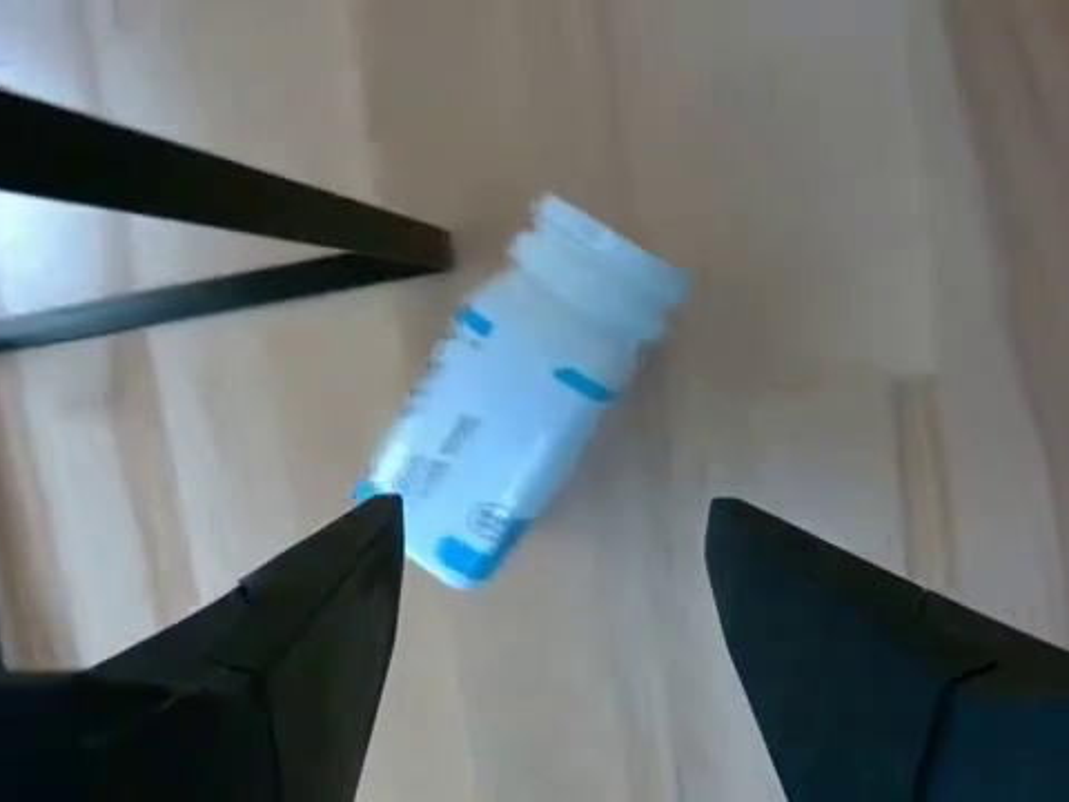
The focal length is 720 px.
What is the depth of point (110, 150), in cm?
8.4
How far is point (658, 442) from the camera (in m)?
0.191
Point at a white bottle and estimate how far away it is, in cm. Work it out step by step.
Location: (560, 319)
Opposite edges: (441, 344), (587, 442)
Size in pixels = sqrt((587 - 441)^2 + (442 - 344)^2) = 176 px
Real size: about 3.7 cm
Depth = focal length * real size / size in pixels = 720 * 3.7 / 176 = 15.1 cm
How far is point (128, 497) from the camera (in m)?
0.242
